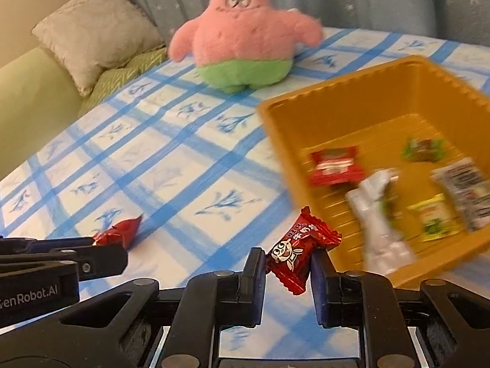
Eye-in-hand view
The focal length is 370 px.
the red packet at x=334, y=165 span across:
1.7 in
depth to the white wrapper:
11.3 in
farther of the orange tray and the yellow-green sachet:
The orange tray
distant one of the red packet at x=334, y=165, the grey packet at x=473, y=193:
The red packet
